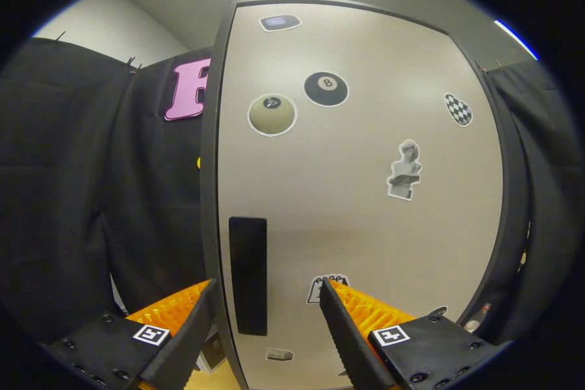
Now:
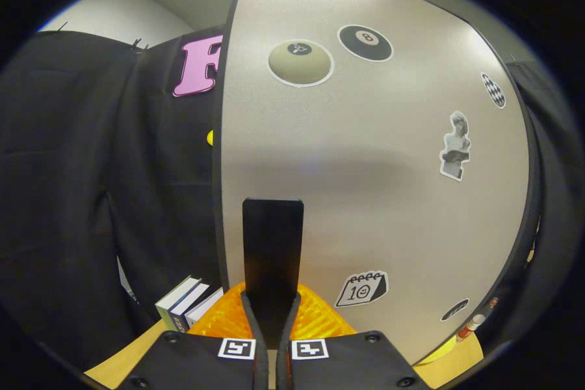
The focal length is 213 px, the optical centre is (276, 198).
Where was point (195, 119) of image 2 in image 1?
[186, 143]
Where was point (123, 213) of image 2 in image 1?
[116, 232]
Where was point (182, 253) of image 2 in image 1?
[173, 273]
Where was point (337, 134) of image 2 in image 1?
[298, 173]
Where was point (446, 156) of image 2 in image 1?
[393, 181]
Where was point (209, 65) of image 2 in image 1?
[199, 90]
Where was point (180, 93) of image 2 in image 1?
[171, 117]
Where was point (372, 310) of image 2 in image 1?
hidden
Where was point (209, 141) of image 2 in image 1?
[198, 167]
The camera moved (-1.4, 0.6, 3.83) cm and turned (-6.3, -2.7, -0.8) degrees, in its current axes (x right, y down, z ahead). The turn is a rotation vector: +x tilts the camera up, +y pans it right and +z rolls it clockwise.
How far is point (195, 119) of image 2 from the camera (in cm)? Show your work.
Same point in image 1: (186, 143)
Lens distortion: too large to triangulate
Depth ≈ 64.8 cm
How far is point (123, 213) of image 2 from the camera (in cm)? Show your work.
Same point in image 1: (116, 232)
Lens distortion: too large to triangulate
Depth ≈ 73.6 cm
